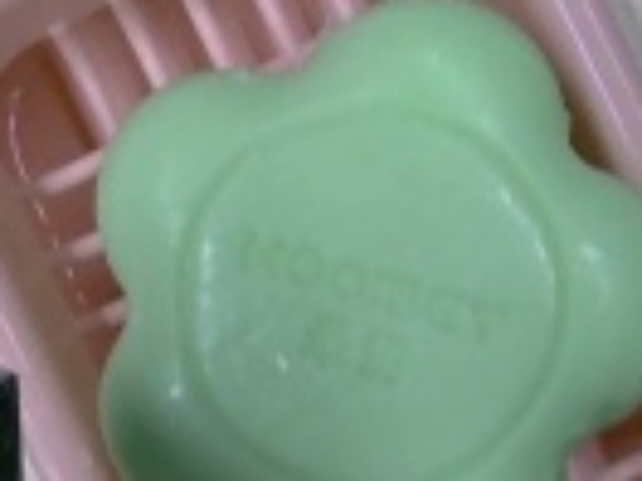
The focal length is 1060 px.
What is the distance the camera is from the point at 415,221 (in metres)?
0.106

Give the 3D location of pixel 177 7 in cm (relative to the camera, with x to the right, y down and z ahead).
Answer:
(-2.0, -3.1, 14.7)

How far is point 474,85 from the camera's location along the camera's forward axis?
0.109 m

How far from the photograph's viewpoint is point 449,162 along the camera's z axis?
0.351ft

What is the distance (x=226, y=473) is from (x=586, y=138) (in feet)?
0.201

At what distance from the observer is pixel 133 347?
0.110m

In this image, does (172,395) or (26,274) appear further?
(26,274)

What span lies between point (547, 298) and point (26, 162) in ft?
0.261

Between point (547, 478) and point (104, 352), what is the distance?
0.187 ft

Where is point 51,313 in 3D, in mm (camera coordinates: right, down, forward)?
(-34, 9, 131)

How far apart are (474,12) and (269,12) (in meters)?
0.041

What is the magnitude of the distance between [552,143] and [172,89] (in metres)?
0.040

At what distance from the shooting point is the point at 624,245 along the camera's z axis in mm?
109

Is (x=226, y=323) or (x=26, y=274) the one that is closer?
(x=226, y=323)

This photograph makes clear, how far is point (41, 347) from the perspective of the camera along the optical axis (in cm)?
12.8

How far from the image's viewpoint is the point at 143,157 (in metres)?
0.111

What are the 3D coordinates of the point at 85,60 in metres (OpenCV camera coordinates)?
(-0.032, -0.024, 0.145)

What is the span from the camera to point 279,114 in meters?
0.109

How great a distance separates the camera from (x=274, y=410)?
0.105 m
